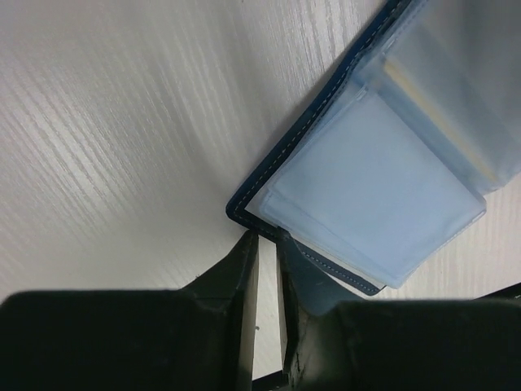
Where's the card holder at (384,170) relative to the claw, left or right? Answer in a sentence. The lateral correction needed for the card holder at (384,170) is to the right.
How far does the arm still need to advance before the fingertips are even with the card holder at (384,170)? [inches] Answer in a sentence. The along-axis distance from the fingertips to the card holder at (384,170) works out to 0.6 inches.
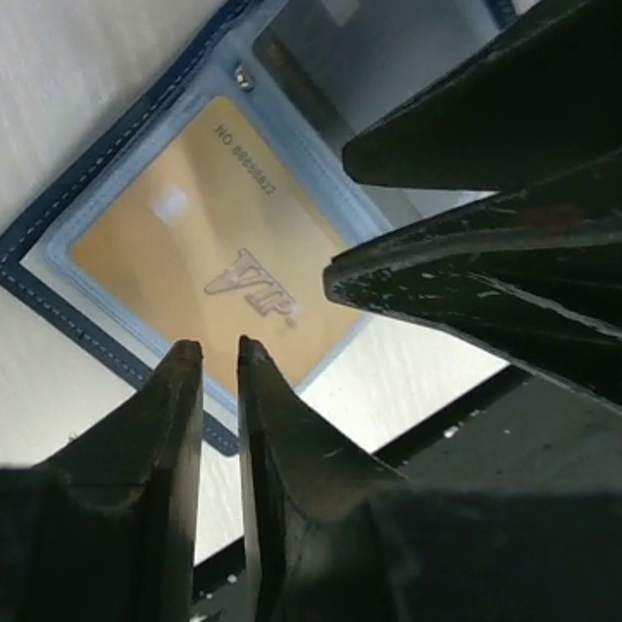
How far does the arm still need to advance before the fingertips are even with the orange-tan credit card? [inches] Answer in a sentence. The along-axis distance from the fingertips to the orange-tan credit card works out to 1.5 inches.
